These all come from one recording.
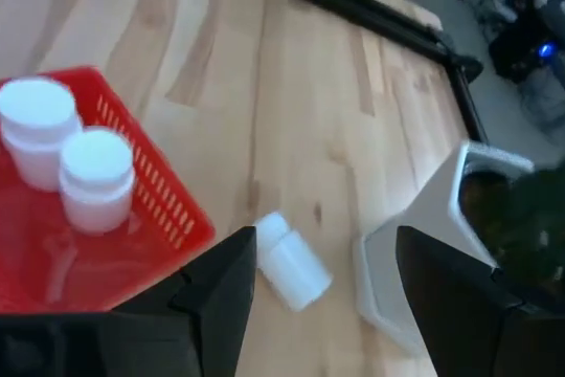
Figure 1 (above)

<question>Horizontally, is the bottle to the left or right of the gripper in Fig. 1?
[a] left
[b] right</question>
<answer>a</answer>
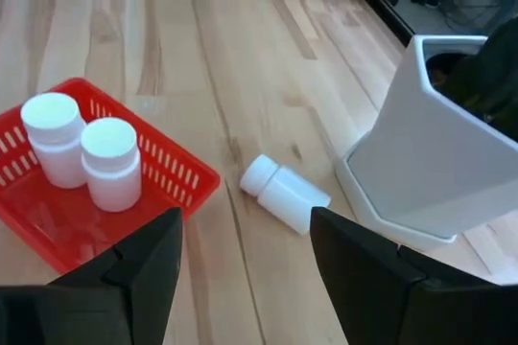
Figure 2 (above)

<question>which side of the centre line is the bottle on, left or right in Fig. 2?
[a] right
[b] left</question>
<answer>b</answer>
